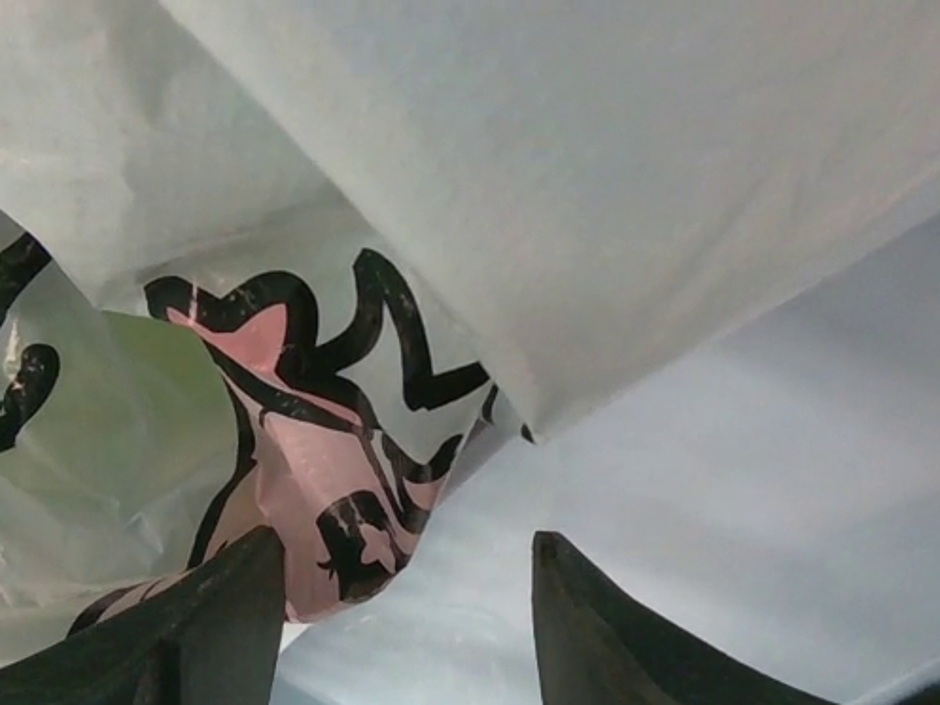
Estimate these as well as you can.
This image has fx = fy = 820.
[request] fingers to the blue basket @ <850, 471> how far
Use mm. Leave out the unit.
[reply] 153
